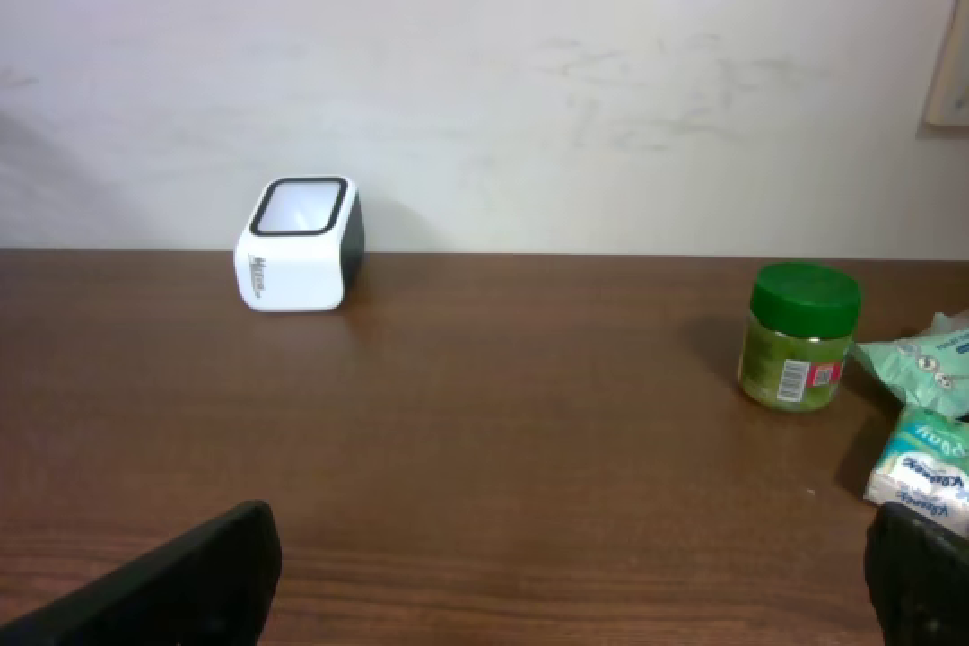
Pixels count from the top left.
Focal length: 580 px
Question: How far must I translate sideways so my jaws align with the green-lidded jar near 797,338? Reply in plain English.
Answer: I'd say 142 mm right.

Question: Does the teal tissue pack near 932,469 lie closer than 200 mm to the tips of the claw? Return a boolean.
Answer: false

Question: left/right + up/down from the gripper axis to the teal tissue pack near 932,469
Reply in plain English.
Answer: Go 194 mm right and 128 mm down.

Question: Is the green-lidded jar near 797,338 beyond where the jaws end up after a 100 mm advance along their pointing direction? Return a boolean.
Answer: true

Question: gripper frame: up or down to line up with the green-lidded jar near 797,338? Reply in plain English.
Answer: Move down.

